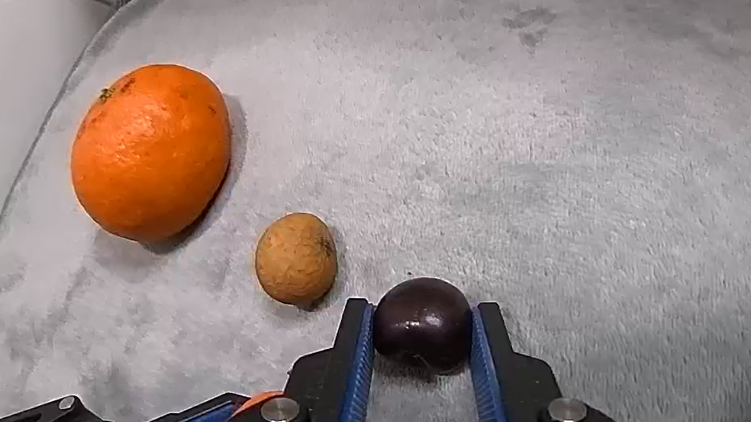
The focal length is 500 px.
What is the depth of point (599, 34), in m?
0.150
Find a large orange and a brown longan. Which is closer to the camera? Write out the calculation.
Large orange: at (152, 150), depth ≈ 15.7 cm
Brown longan: at (297, 259), depth ≈ 13.6 cm
Depths: 13.6 < 15.7
Closer to the camera: brown longan
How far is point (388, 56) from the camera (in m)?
0.181
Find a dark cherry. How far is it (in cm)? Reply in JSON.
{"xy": [421, 327], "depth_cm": 11.6}
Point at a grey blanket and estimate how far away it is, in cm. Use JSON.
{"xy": [614, 182], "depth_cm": 12.8}
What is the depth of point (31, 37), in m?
0.282
